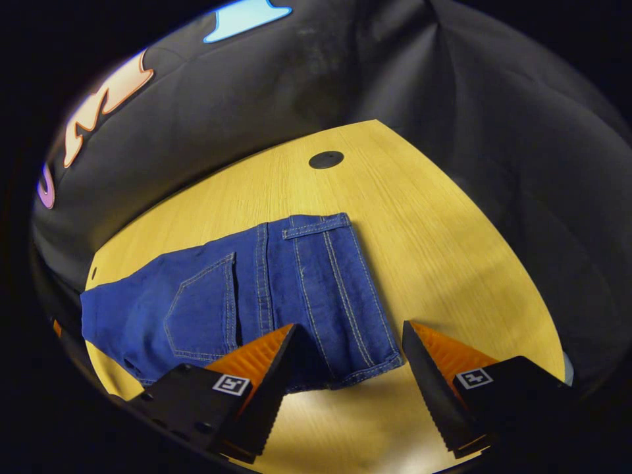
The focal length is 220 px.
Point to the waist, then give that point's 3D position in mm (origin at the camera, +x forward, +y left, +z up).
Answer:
(321, 289), at (162, -4, -47)

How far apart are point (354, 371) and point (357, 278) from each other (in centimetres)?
8.4

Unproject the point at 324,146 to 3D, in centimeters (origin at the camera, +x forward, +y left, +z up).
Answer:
(35.4, -1.0, 18.7)

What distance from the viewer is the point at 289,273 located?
18.1 centimetres

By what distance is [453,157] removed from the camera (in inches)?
20.45

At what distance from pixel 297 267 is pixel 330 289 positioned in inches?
1.49

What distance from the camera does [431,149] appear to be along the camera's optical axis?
1.612ft

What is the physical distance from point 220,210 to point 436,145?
0.578m

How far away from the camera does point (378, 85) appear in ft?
1.088

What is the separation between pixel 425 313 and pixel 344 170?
9.27 inches

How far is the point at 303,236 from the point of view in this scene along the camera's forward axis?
0.198 meters

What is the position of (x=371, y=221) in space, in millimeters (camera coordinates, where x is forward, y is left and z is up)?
(217, -58, 19)

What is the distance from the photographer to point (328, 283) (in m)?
0.166

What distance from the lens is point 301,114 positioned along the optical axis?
1.181ft

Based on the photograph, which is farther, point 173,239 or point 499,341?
point 173,239

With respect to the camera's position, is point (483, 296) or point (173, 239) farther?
point (173, 239)

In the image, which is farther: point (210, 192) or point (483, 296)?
point (210, 192)

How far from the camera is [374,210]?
226mm
